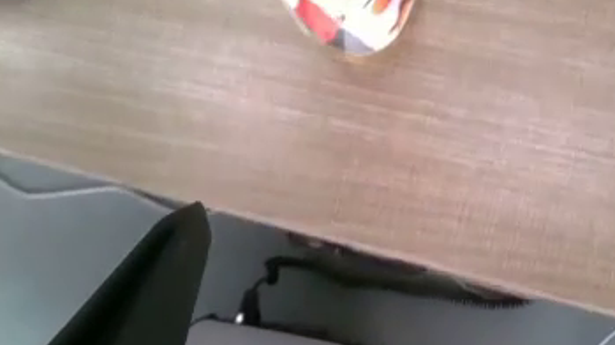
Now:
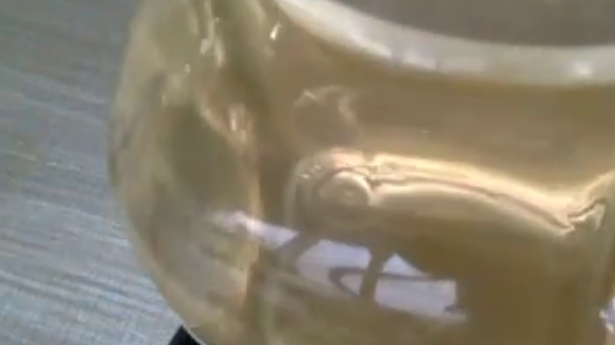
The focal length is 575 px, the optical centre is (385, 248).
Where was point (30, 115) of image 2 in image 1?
out of view
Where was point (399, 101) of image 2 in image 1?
out of view
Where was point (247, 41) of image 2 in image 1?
out of view
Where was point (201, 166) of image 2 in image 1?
out of view
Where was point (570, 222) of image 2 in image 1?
out of view
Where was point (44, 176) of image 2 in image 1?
out of view
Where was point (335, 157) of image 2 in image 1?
out of view
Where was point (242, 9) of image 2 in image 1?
out of view
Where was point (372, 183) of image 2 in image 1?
out of view
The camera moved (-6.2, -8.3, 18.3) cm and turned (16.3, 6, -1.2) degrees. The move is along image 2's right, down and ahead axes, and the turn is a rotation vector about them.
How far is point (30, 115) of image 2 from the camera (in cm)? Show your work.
Match in image 1: out of view, so can't triangulate
Depth ≈ 20.0 cm
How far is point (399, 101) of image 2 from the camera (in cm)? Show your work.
Match in image 1: out of view, so can't triangulate
Depth ≈ 19.4 cm
